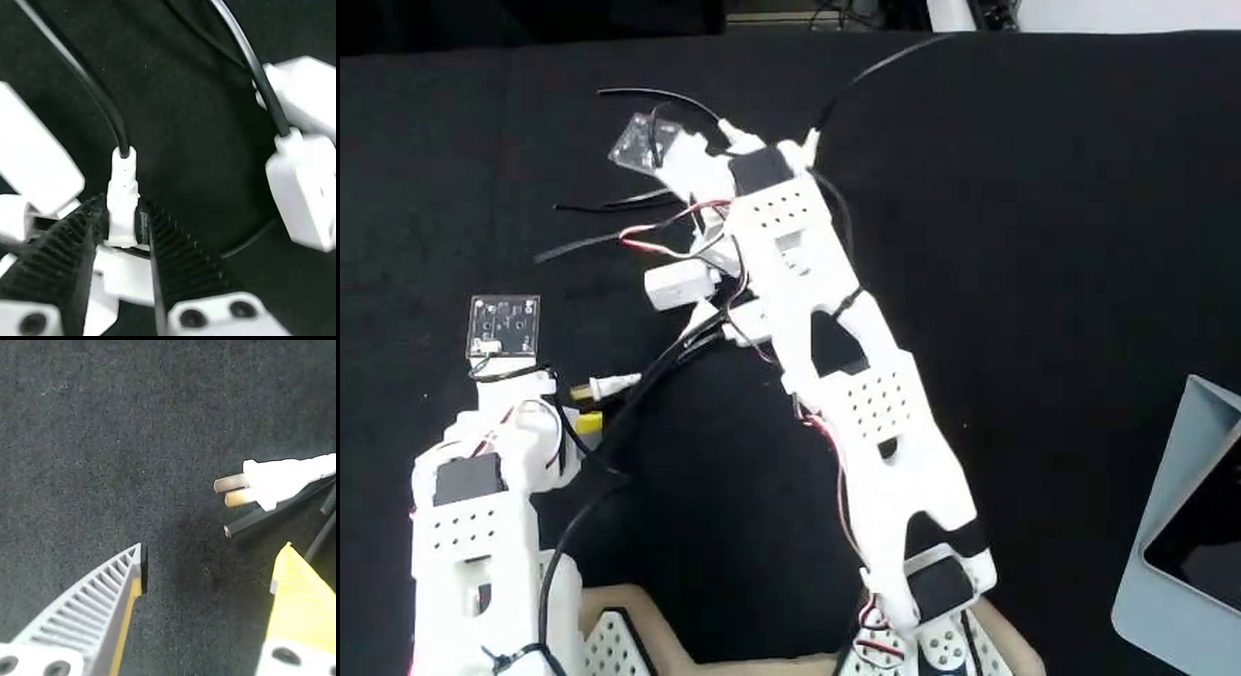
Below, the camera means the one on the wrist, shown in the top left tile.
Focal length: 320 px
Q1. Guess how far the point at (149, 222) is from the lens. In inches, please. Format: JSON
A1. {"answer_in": 4.6}

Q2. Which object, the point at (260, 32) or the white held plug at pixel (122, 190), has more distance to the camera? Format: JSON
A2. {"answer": "point at (260, 32)"}

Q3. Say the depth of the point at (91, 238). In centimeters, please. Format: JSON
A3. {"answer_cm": 10.8}

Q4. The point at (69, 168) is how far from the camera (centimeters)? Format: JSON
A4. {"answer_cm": 11.7}

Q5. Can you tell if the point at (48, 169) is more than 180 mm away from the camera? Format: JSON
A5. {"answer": false}

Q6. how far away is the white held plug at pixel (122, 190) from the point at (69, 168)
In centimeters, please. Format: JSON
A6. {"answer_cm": 2.3}

